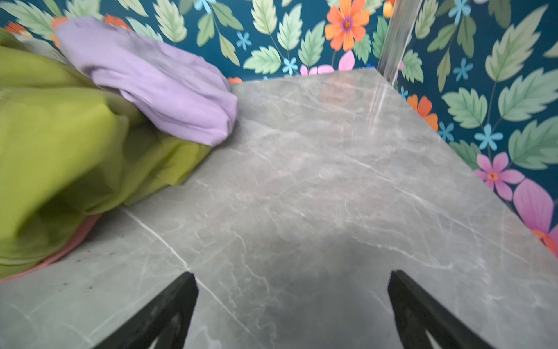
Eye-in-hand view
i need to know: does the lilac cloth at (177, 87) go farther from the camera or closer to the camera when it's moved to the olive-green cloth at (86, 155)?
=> closer
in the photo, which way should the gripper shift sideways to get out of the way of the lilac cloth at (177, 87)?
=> right
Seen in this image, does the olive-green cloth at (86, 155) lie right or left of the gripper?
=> left
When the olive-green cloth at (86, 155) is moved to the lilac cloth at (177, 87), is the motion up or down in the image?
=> up
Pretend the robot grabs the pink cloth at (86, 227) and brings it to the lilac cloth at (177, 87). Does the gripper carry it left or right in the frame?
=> right
